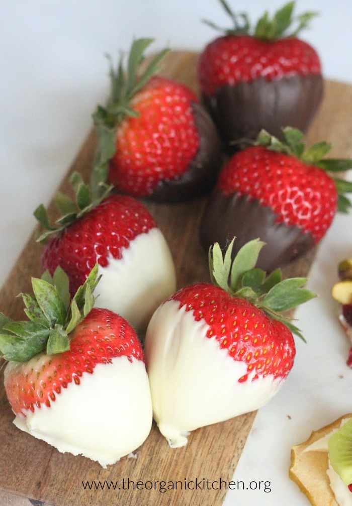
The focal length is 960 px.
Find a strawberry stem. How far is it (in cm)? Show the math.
Pixel: (119, 106)
Edges: (93, 198), (145, 38)
Apparent span = √((145 - 93)² + (198 - 38)²) = 168 px
Actual span ≈ 5.3 cm
Depth = focal length · actual span / apparent span = 960 · 5.3 / 168 = 30.3 cm
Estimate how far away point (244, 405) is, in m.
0.27
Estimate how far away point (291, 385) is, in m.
0.29
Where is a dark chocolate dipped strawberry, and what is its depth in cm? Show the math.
Pixel: (155, 134)
Edges: (121, 60), (184, 200)
Apparent span = √((184 - 121)² + (200 - 60)²) = 154 px
Actual span ≈ 4.9 cm
Depth = focal length · actual span / apparent span = 960 · 4.9 / 154 = 30.5 cm
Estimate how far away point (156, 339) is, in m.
0.27
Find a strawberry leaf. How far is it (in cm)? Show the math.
Pixel: (287, 295)
Edges: (262, 304), (305, 288)
Apparent span = √((305 - 262)² + (304 - 288)²) = 46 px
Actual span ≈ 1.3 cm
Depth = focal length · actual span / apparent span = 960 · 1.3 / 46 = 27.1 cm
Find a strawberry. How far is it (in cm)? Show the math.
Pixel: (221, 344)
Edges: (163, 433), (262, 242)
Apparent span = √((262 - 163)² + (433 - 242)²) = 215 px
Actual span ≈ 5.9 cm
Depth = focal length · actual span / apparent span = 960 · 5.9 / 215 = 26.3 cm
